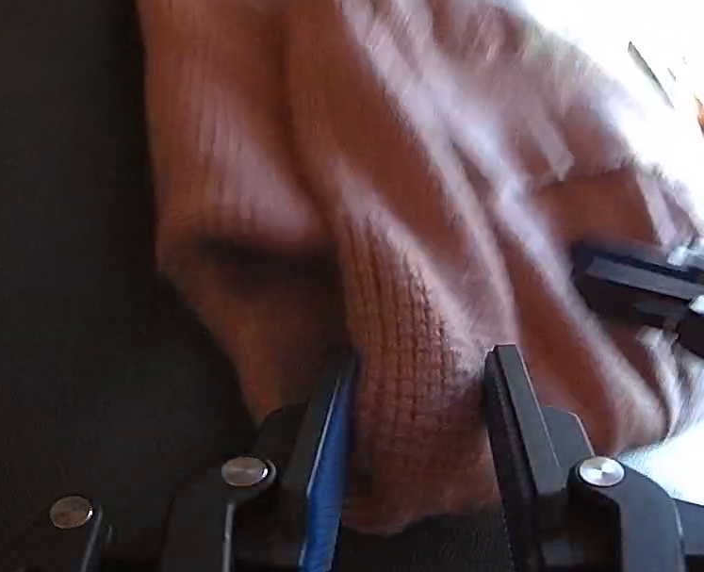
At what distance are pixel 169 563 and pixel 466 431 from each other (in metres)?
0.071

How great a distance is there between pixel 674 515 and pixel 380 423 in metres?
0.063

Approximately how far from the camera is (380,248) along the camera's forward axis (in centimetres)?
12.7

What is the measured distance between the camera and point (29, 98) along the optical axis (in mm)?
135

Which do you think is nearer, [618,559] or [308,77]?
[618,559]

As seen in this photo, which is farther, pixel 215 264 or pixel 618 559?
pixel 215 264

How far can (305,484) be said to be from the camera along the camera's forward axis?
83 millimetres

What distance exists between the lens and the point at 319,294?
134 mm

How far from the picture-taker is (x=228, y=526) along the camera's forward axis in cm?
7.4

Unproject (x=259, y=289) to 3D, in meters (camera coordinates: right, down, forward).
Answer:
(-0.021, 0.001, 0.132)

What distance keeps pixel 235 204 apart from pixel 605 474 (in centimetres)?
8.9

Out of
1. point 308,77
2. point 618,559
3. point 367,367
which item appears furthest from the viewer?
point 308,77

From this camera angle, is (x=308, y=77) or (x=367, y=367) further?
(x=308, y=77)

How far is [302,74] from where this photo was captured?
0.151 m

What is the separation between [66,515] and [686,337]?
180 millimetres

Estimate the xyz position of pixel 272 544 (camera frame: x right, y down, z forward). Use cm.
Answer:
(-1.1, 3.6, 7.4)

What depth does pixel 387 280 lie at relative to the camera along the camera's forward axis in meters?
0.124

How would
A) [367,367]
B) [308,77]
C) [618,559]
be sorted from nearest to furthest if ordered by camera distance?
1. [618,559]
2. [367,367]
3. [308,77]

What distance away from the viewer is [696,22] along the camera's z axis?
4.733 feet

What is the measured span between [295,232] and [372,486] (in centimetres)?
5.7

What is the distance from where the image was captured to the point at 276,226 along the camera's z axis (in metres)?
0.125

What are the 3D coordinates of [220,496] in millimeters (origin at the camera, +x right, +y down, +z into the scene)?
(-19, 30, 79)

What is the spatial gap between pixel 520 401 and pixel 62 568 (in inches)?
3.11
